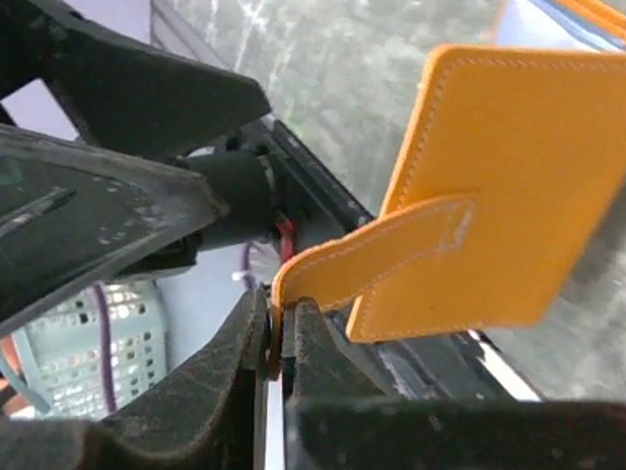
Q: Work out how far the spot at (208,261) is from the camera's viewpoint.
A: roughly 62.0 cm
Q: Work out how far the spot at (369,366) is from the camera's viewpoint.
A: roughly 37.0 cm
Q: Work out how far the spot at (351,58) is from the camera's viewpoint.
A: roughly 33.9 cm
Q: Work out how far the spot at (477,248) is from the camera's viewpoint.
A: roughly 19.1 cm
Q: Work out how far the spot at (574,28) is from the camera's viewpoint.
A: roughly 19.9 cm
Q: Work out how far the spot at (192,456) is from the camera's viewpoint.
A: roughly 4.4 cm
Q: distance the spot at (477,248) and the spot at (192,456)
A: roughly 15.9 cm
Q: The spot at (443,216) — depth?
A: roughly 17.5 cm
